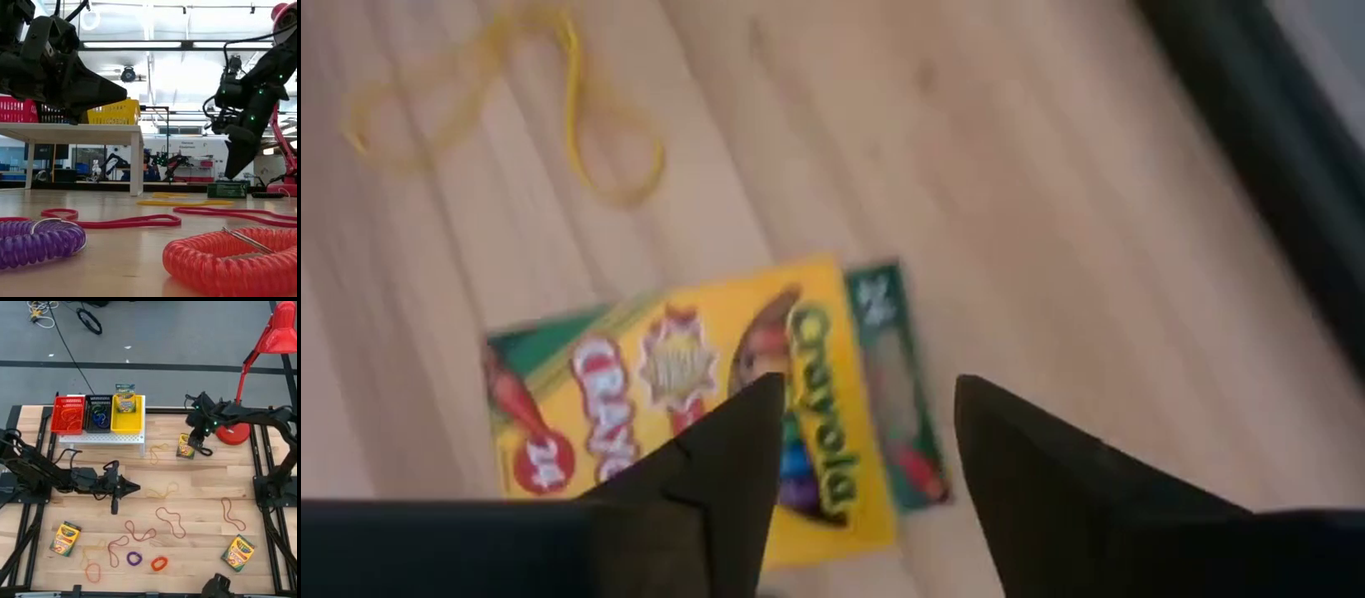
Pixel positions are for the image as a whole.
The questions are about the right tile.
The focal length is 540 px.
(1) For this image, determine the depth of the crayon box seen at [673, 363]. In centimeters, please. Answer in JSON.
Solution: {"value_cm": 13.2}
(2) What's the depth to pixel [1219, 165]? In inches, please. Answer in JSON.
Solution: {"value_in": 6.1}
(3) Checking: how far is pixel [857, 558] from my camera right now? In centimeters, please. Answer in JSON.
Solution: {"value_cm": 15.0}
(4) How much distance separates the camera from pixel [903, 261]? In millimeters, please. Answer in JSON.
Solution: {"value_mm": 159}
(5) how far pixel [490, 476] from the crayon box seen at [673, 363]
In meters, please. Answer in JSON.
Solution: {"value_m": 0.082}
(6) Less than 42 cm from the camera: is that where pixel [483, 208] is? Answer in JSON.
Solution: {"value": true}
